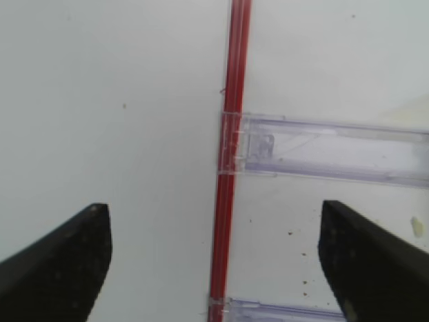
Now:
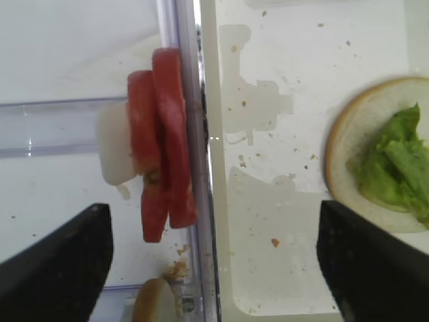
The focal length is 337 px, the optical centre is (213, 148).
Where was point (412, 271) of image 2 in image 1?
on the gripper
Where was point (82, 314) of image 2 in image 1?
on the gripper
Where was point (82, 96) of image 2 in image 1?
[422, 126]
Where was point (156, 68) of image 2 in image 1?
out of view
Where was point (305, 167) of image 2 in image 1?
out of view
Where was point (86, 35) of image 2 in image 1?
out of view
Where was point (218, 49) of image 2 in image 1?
out of view
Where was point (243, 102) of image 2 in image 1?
out of view
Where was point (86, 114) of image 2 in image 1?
[417, 146]
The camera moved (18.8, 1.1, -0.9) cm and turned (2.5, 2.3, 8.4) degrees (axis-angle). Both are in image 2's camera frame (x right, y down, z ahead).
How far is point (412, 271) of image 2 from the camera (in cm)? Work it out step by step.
Same point in image 1: it moves with the camera, so can't triangulate
Depth ≈ 7.3 cm
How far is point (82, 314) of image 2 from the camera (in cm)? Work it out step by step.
Same point in image 1: it moves with the camera, so can't triangulate
Depth ≈ 9.8 cm
